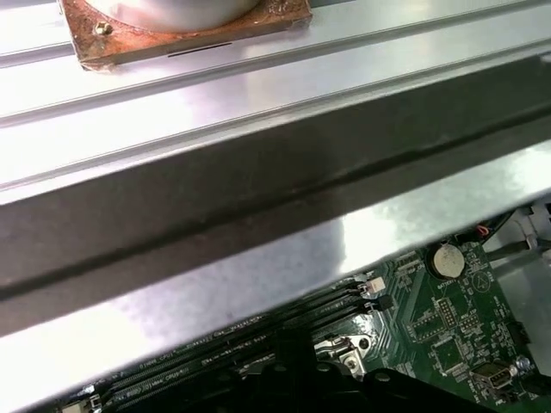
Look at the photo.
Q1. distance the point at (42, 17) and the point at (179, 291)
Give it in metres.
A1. 0.261 metres

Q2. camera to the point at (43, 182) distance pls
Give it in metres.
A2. 0.194 metres

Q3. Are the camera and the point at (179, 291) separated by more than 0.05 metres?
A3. no

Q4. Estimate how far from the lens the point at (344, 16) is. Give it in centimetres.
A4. 25.4 centimetres

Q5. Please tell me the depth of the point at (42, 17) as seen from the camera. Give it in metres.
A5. 0.214 metres

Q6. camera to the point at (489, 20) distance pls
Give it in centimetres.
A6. 27.6 centimetres

